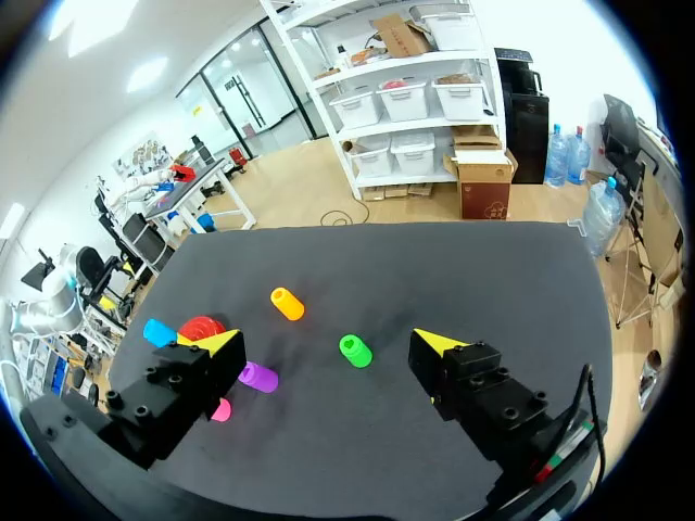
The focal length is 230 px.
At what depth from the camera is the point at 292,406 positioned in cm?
24.9

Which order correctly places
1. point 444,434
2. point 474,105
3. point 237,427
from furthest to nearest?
point 474,105, point 237,427, point 444,434

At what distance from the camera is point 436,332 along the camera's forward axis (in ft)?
0.830

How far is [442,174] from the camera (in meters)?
1.422

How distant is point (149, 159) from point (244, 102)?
217.6cm

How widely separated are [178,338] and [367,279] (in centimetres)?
34.1

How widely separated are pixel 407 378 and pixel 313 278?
228 millimetres

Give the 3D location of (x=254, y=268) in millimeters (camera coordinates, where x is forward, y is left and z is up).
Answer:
(473, 172, -32)

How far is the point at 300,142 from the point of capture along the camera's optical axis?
12.544 feet

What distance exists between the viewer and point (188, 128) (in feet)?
13.068

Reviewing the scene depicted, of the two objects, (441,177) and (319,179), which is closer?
(441,177)

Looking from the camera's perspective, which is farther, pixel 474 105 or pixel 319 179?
pixel 319 179

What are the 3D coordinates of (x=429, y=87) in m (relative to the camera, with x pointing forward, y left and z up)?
(1.117, -0.618, 1.089)

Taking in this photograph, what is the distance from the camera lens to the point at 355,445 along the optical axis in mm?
191

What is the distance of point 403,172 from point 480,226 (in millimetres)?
1363

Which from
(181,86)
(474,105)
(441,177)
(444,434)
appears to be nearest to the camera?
(444,434)

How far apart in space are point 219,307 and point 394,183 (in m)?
1.512

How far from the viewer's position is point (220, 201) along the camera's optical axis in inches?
127.52

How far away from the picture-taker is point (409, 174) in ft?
5.037

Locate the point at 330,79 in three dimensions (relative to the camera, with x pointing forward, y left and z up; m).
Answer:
(1.153, 0.027, 1.105)

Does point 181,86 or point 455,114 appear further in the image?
point 181,86

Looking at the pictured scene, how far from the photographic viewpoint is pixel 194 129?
13.561 ft

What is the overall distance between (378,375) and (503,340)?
160 millimetres
